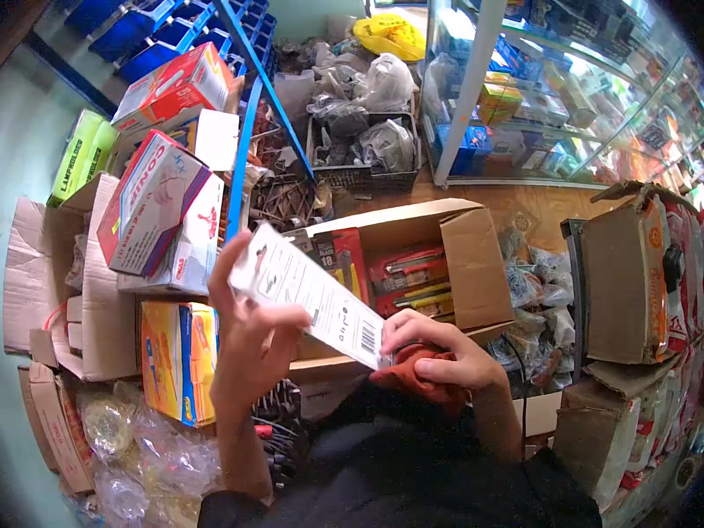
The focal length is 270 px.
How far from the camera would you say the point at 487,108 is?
598 millimetres

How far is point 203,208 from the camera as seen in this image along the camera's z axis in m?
0.346

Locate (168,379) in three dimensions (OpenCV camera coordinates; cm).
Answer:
(-26.8, 17.0, 30.3)

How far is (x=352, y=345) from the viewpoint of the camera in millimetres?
239

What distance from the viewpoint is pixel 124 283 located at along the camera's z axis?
0.299 m

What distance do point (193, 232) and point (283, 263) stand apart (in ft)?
0.656

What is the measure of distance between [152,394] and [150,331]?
0.341 feet

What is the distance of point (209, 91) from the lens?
39.3 cm

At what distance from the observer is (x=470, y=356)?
247 mm

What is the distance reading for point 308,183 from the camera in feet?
3.277

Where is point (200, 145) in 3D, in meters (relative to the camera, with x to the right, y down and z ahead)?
(-0.258, -0.207, 0.380)

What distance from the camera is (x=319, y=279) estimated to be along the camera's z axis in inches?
9.58

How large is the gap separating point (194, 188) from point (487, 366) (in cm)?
40.0

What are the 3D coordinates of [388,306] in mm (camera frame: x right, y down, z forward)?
(65, 75, 477)

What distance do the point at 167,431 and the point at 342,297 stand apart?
0.364m

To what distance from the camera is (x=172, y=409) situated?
0.957 feet

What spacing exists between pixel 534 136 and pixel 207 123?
1.094 metres
